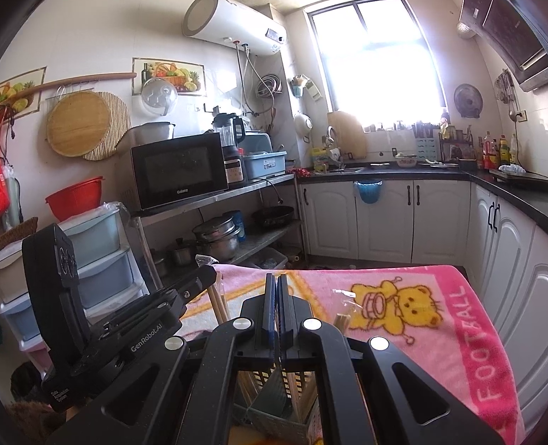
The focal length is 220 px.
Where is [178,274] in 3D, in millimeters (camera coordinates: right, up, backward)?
(-487, -262, -1009)

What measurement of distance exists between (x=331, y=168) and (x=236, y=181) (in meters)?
0.919

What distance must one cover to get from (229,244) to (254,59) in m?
1.733

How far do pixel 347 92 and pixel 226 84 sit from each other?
114.0cm

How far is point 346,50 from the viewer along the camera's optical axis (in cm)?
158.7

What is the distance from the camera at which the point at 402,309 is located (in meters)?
0.362

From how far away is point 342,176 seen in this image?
55.15 inches

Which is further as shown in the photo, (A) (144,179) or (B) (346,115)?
(B) (346,115)

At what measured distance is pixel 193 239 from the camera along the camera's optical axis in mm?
1263

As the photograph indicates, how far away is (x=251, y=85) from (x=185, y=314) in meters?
1.863

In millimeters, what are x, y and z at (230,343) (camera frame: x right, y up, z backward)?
(-15, -42, -65)

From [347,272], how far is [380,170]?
109.5cm

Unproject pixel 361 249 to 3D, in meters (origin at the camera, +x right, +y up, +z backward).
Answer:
(0.643, -0.198, -1.502)

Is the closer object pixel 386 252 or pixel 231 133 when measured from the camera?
pixel 231 133

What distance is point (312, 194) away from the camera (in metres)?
1.584

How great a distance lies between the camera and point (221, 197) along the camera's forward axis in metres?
1.020

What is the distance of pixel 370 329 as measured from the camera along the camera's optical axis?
0.340m

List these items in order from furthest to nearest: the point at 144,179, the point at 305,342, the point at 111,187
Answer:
the point at 111,187 → the point at 144,179 → the point at 305,342

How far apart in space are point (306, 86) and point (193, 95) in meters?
1.135

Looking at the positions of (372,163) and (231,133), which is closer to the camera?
(231,133)

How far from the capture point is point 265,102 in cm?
171.3

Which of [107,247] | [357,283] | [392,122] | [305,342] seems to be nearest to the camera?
[305,342]

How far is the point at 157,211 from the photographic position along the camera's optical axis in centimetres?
77.6
